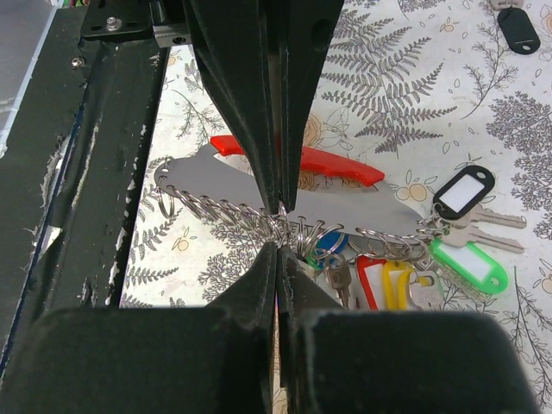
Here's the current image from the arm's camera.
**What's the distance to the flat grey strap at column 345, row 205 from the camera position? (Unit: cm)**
19.3 centimetres

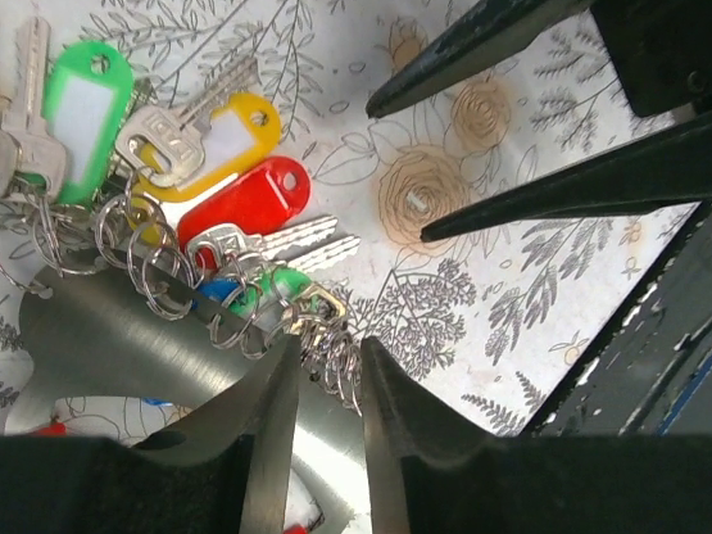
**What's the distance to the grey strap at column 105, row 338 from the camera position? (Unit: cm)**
14.4 centimetres

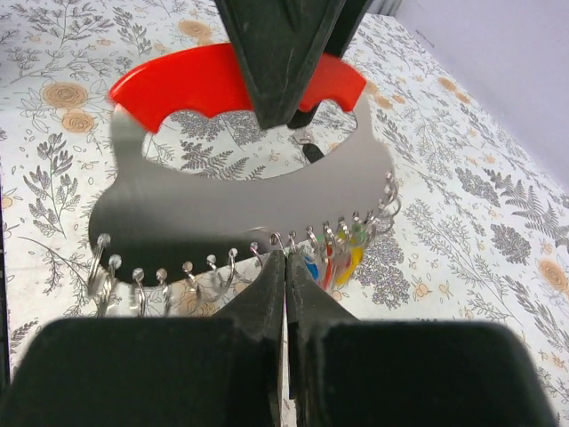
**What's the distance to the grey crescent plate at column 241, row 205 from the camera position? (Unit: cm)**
14.3 centimetres

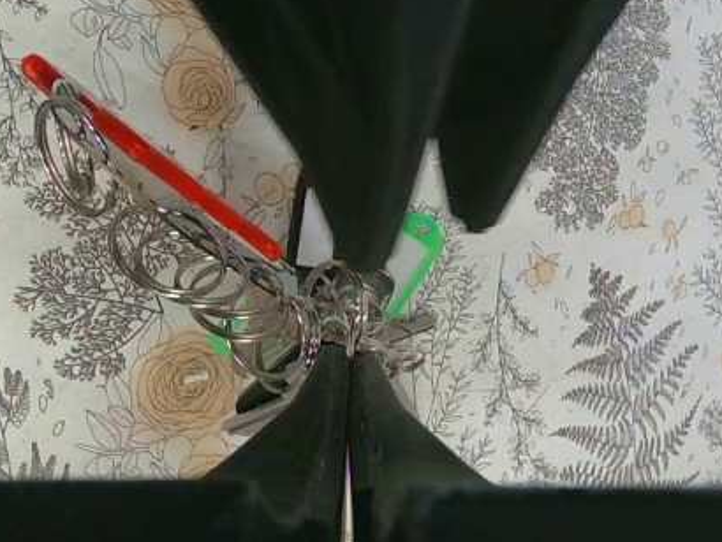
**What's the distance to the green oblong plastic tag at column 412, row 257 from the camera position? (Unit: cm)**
27.7 centimetres

